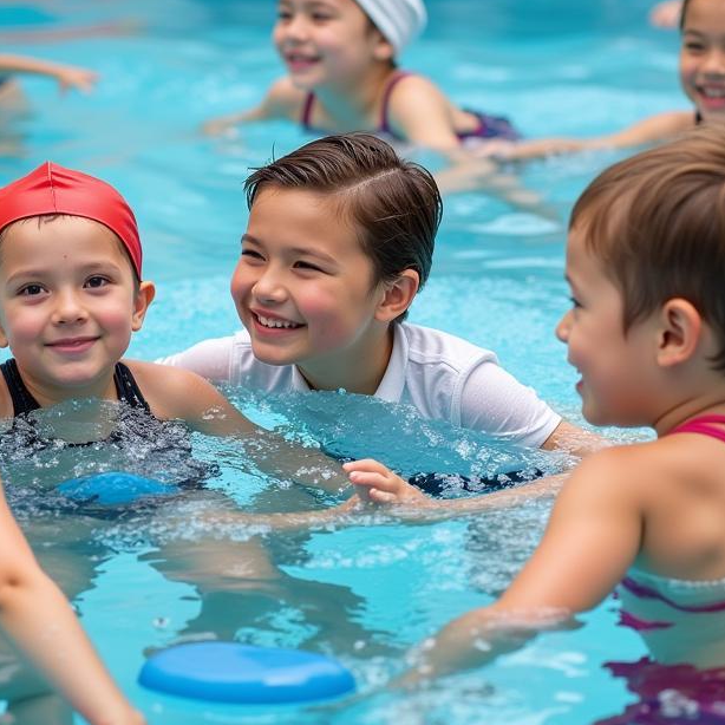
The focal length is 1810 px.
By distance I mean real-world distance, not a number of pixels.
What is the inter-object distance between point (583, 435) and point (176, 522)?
37.4 inches

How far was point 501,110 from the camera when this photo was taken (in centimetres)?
761

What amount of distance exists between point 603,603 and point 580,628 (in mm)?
127

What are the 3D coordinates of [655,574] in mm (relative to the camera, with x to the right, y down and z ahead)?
(451, 326, 2791)

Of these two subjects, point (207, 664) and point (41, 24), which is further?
point (41, 24)

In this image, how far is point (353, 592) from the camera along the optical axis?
3.37m

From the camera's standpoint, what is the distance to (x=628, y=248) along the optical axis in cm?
275

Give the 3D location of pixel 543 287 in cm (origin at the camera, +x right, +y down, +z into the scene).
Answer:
(55, -23, 550)

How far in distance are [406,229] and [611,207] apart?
43.9 inches

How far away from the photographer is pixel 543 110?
756 cm

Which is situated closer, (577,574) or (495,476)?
(577,574)

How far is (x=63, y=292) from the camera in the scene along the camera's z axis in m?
3.59

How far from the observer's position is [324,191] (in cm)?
371

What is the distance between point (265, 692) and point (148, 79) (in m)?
5.36

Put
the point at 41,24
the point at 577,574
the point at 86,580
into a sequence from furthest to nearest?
1. the point at 41,24
2. the point at 86,580
3. the point at 577,574

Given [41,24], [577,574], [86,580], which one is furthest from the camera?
[41,24]

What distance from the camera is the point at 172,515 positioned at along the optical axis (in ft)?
11.8

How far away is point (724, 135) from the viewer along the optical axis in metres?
2.80

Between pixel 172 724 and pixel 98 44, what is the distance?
594cm

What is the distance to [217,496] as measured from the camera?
147 inches

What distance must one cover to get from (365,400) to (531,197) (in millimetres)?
2444

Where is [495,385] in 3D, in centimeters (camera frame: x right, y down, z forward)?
(29, 5, 395)

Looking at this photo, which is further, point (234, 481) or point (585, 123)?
point (585, 123)
